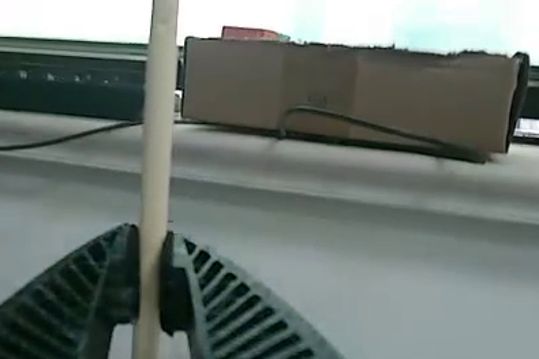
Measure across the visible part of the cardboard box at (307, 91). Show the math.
Actual size ≈ 17.3 cm
Opposite edges: (184, 85), (521, 104)
Size in pixels = √((521 - 184)² + (104 - 85)²) = 338 px
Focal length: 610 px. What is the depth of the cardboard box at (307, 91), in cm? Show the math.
Distance = focal length × actual size / size in pixels = 610 × 17.3 / 338 = 31.2 cm
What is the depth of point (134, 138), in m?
0.361
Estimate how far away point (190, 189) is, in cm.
38.4
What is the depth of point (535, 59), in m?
0.644
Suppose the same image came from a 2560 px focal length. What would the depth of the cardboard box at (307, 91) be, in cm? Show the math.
Distance = focal length × actual size / size in pixels = 2560 × 17.3 / 338 = 131.0 cm
